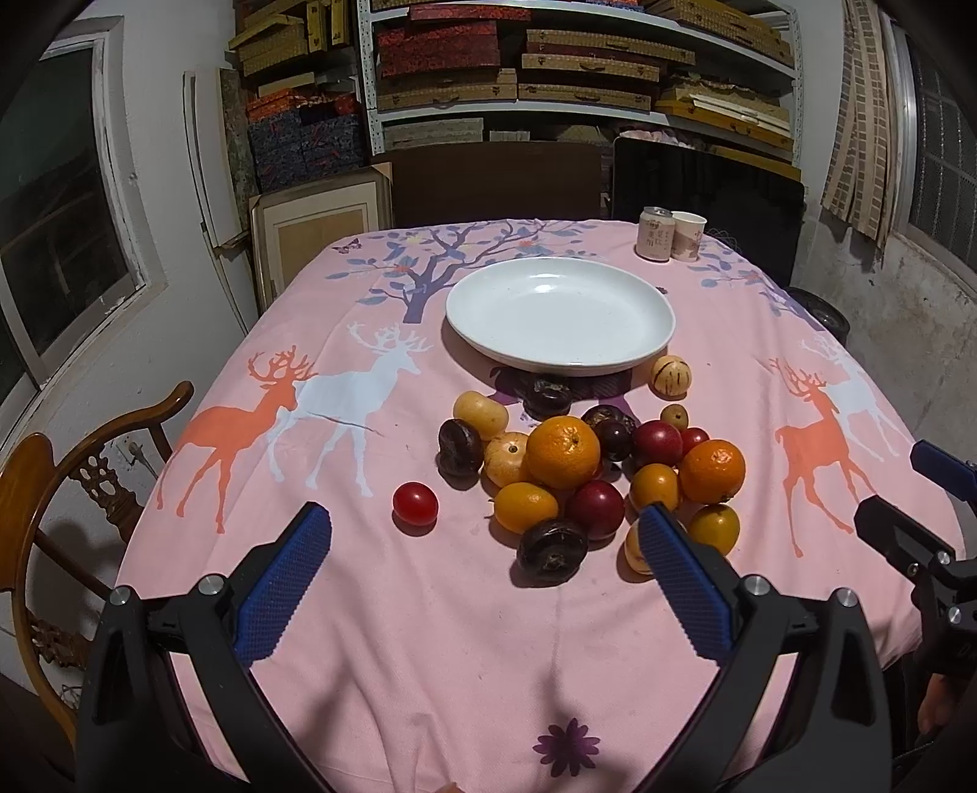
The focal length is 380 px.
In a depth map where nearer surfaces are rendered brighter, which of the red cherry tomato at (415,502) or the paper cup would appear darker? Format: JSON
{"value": "the paper cup"}
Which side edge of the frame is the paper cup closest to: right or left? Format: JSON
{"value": "right"}
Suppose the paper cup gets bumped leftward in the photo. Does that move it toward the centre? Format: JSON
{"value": "yes"}
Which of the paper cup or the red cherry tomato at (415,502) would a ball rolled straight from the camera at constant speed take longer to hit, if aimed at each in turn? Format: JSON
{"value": "the paper cup"}
